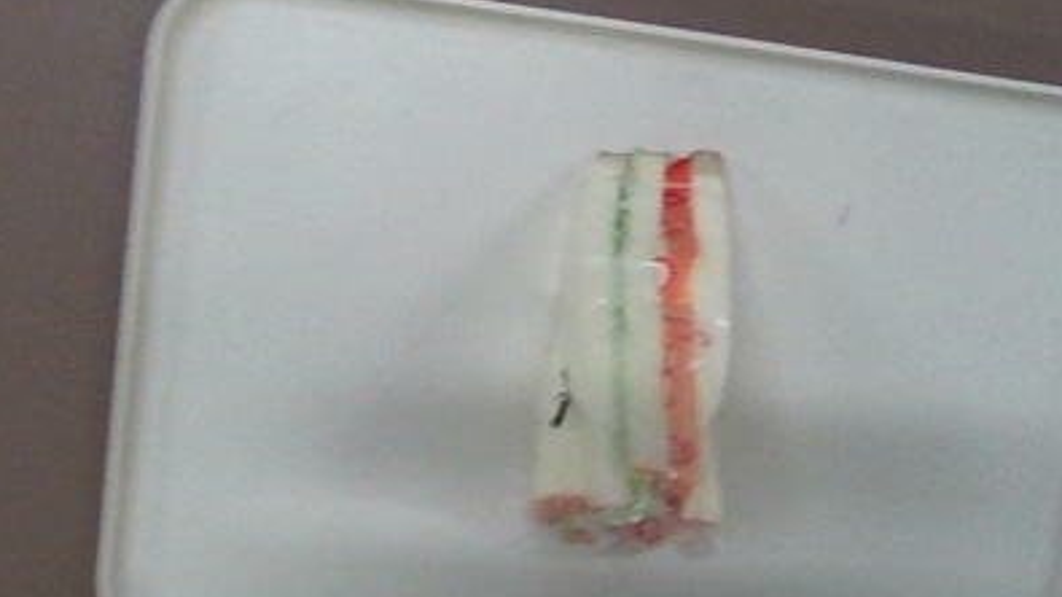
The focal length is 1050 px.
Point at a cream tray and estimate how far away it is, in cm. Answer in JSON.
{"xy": [342, 208], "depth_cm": 38.4}
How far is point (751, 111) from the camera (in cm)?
38.0
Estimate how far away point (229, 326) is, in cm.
39.0
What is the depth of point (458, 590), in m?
0.403
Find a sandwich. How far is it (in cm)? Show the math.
Location: (641, 348)
Edge pixels: (623, 547), (648, 150)
Size in pixels = √((648 - 623)² + (547 - 150)²) = 398 px
True size ≈ 15.1 cm
Distance from the camera = focal length · true size / size in pixels = 1050 · 15.1 / 398 = 39.8 cm
